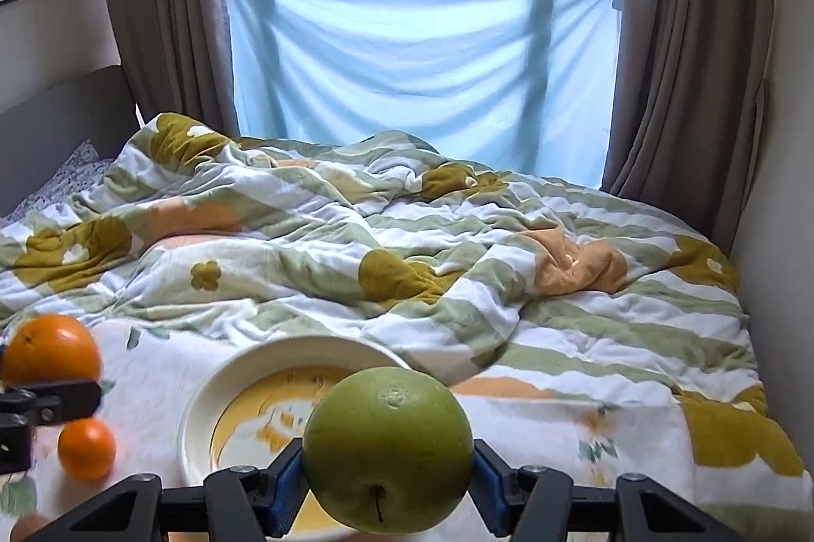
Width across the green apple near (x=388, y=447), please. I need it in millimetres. 46 millimetres
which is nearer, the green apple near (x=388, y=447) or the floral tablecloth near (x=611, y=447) The green apple
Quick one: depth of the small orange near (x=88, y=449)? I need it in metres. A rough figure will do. 0.31 metres
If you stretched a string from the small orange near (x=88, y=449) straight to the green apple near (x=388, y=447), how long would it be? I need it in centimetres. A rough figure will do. 32 centimetres
